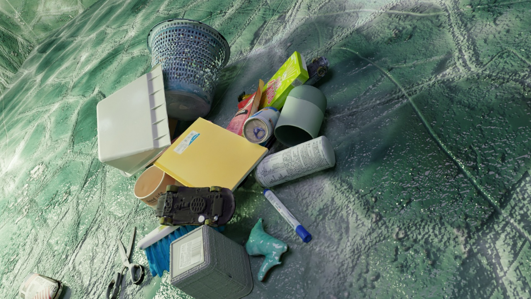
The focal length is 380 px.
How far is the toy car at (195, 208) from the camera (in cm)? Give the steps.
Edge pixels: (156, 205), (235, 208)
Physical size parallel to the image plane ≈ 13.6 cm
Apparent size = √((235 − 156)² + (208 − 205)²) = 79 px
Distance from the camera = focal length × physical size ÷ apparent size = 380 × 13.6 ÷ 79 = 65.4 cm
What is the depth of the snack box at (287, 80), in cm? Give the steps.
Edge pixels: (304, 58), (259, 109)
Physical size parallel to the image plane ≈ 14.9 cm
Apparent size = √((304 − 259)² + (109 − 58)²) = 68 px
Distance from the camera = focal length × physical size ÷ apparent size = 380 × 14.9 ÷ 68 = 83.3 cm
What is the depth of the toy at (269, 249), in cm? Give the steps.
Edge pixels: (250, 231), (280, 263)
Physical size parallel to the image plane ≈ 7.4 cm
Apparent size = √((280 − 250)² + (263 − 231)²) = 44 px
Distance from the camera = focal length × physical size ÷ apparent size = 380 × 7.4 ÷ 44 = 63.9 cm
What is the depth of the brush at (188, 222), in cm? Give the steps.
Edge pixels: (146, 257), (232, 191)
Physical size parallel to the image plane ≈ 20.6 cm
Apparent size = √((232 − 146)² + (257 − 191)²) = 108 px
Distance from the camera = focal length × physical size ÷ apparent size = 380 × 20.6 ÷ 108 = 72.5 cm
